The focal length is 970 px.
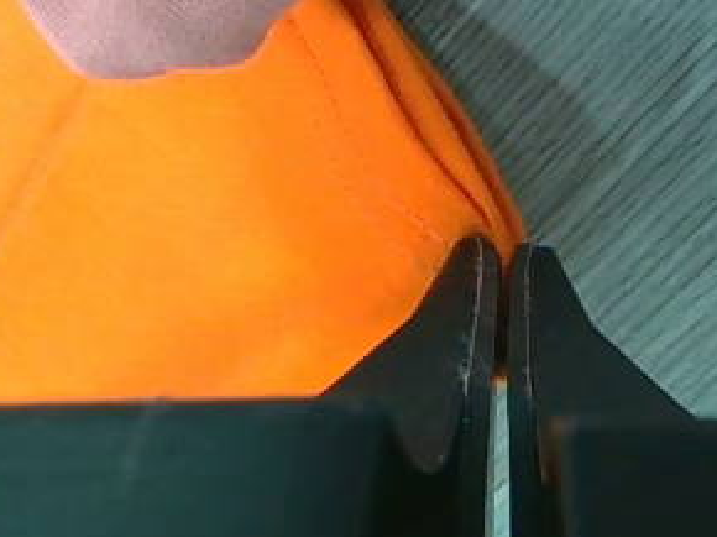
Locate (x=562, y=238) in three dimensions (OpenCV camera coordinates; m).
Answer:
(0.038, -0.005, 0.177)

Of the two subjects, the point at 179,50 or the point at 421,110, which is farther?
the point at 421,110

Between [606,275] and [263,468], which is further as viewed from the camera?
[606,275]

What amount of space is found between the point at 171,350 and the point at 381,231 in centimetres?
5.7

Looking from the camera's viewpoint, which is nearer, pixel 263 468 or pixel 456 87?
pixel 263 468

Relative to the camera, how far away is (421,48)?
0.180m

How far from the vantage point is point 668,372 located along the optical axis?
0.174 m

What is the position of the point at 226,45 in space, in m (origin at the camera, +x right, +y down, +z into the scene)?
(-0.016, -0.028, 0.123)

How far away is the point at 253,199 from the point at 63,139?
4.2 cm

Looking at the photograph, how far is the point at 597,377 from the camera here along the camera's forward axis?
0.091 metres

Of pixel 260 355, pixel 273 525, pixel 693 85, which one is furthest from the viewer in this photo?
pixel 260 355

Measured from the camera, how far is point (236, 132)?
0.614ft

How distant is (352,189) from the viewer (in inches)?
7.22

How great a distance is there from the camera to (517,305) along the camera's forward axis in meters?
0.117

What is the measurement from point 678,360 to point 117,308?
0.115 metres

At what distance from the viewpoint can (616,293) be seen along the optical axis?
0.573 feet

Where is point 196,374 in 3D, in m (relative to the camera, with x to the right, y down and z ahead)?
(-0.033, 0.021, 0.213)

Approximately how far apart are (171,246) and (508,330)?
97 millimetres

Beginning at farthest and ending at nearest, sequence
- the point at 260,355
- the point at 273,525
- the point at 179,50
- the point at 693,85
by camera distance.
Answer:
the point at 260,355
the point at 693,85
the point at 179,50
the point at 273,525

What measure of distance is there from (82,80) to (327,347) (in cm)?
7.0

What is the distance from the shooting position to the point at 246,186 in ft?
0.624

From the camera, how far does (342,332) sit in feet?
0.635

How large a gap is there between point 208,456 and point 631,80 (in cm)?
14.3
